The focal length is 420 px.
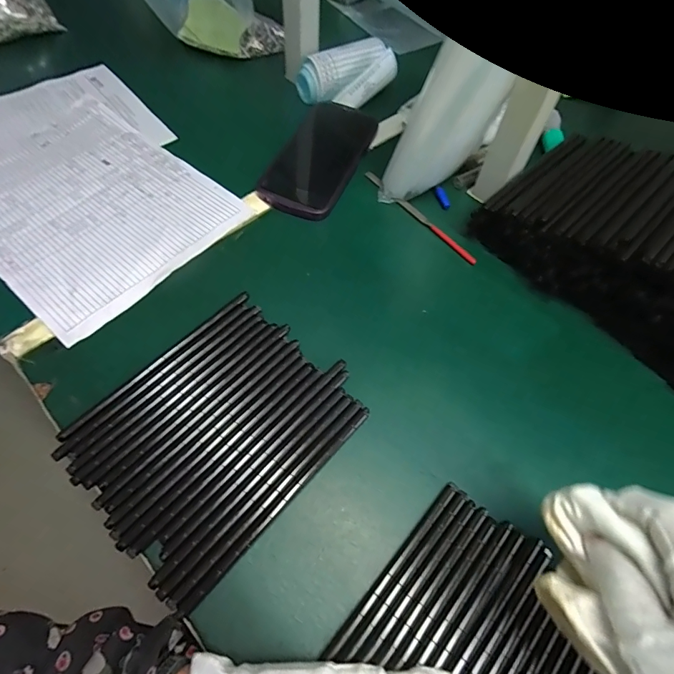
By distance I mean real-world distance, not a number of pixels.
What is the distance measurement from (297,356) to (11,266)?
274 mm

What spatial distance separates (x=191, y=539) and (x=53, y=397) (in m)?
0.155

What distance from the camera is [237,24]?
0.562 metres

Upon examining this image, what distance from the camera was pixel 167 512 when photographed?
0.272 m

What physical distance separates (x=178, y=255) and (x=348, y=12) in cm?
56.0

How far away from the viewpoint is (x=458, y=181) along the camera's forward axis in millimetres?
453

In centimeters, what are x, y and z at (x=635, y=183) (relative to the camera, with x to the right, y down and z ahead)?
(27.6, -14.2, 38.7)

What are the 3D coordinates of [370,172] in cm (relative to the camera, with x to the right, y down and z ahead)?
(3.7, -18.0, 46.0)

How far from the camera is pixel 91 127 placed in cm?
49.1

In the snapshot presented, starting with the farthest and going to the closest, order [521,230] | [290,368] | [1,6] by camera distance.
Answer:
[1,6] > [521,230] > [290,368]

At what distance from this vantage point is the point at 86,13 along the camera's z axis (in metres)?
0.983

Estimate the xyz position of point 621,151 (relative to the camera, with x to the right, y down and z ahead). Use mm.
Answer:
(290, -189, 426)

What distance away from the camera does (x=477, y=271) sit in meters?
0.409

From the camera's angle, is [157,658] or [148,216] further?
[148,216]

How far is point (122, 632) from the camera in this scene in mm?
220

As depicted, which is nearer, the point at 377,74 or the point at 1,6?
the point at 377,74

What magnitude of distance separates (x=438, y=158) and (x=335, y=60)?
21.8cm

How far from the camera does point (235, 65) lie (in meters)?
0.604

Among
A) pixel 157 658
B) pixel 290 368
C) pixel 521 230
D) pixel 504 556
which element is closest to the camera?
pixel 157 658

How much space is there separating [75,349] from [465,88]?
1.217ft

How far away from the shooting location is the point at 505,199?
38.7 centimetres

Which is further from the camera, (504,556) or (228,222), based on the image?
(228,222)

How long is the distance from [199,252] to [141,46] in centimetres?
93.1
